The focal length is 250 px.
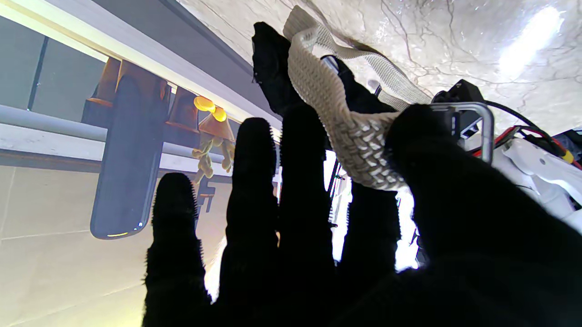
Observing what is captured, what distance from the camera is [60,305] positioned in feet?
1.008

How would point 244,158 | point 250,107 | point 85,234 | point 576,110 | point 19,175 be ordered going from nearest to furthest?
point 244,158 → point 19,175 → point 85,234 → point 576,110 → point 250,107

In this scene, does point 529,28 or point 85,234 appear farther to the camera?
point 85,234

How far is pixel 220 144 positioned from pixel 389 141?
1.627 ft

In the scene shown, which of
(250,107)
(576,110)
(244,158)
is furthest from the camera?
(250,107)

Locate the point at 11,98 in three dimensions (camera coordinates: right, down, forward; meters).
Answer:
(-0.291, -0.068, 0.252)

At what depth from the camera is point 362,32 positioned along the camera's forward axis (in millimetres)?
361

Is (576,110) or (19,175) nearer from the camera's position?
(19,175)

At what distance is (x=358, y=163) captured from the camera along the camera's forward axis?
0.329 ft

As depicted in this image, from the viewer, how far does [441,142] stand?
7.3 cm

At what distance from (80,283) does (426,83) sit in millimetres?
623

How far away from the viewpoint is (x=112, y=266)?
1.186 ft

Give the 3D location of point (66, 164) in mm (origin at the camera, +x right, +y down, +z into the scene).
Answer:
(-274, 1, 300)

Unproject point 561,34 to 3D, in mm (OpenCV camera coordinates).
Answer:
(295, -141, 263)

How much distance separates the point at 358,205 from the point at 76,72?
1.227ft

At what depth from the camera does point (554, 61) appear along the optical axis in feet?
1.006

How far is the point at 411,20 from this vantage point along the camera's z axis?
309mm

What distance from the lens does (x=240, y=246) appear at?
0.091m

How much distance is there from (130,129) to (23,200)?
0.147 meters

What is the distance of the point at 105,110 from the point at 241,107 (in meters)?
0.302

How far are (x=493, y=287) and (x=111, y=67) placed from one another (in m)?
0.434

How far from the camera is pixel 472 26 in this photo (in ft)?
0.951

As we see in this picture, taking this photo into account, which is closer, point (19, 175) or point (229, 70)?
point (19, 175)
